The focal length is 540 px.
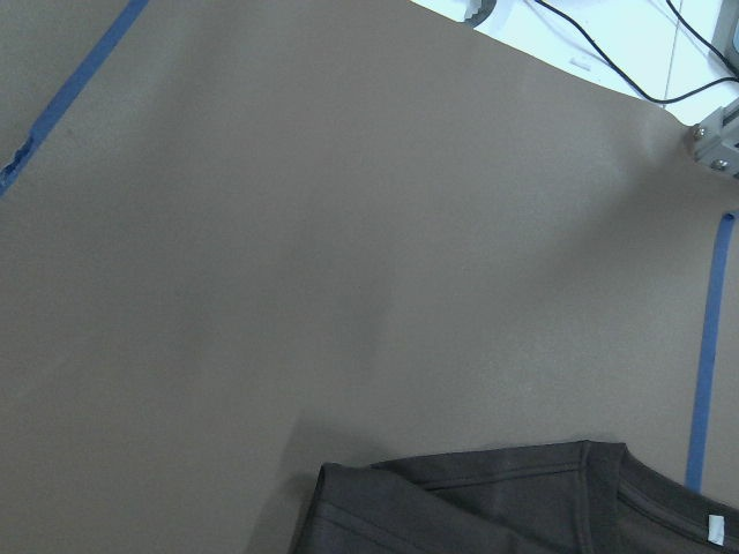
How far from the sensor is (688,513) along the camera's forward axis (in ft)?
0.944

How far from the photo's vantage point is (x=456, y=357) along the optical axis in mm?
291

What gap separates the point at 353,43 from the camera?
0.348 m

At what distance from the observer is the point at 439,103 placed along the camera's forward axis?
13.62 inches

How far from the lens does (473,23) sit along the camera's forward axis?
49.6 cm

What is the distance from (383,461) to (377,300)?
0.272ft

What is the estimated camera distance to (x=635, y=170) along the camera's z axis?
1.182ft

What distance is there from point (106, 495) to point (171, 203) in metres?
0.146

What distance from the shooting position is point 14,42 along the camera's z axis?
300mm

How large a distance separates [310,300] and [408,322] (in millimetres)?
54

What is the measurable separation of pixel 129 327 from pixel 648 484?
0.282 metres

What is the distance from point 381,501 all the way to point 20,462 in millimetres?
163

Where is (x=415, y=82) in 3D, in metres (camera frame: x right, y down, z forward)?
(0.029, -0.128, 0.347)

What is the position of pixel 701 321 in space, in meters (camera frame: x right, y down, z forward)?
(0.205, 0.025, 0.331)

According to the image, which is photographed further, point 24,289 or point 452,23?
point 452,23

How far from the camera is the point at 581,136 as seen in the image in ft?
1.182

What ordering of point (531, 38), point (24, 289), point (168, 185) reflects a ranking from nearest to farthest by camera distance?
point (24, 289) → point (168, 185) → point (531, 38)

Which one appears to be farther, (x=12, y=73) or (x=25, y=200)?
(x=12, y=73)

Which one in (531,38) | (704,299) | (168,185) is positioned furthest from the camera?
(531,38)

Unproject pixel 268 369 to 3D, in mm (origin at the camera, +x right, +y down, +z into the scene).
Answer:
(-51, 45, 269)

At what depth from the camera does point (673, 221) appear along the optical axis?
0.352 metres

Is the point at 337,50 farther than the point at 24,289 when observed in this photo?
Yes

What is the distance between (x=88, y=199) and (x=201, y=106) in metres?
0.082
